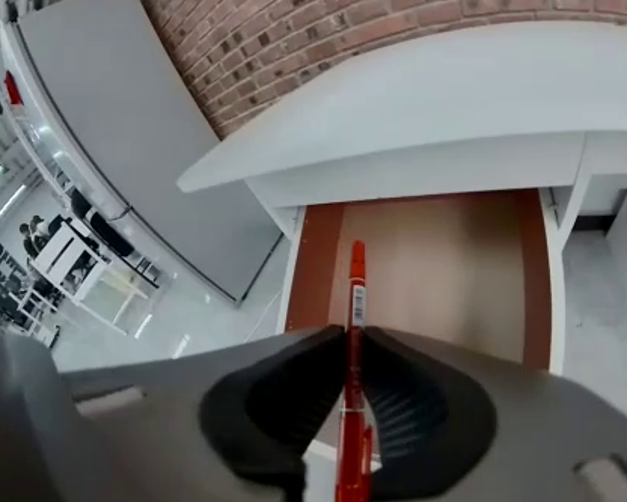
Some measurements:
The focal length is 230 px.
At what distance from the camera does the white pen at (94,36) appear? I can't spot any white pen.
From where this photo was taken, how far away is the red pen at (356,284)? Approx. 123 millimetres
Guess how far the open wooden drawer at (434,260) is from the lens. Approx. 283 millimetres
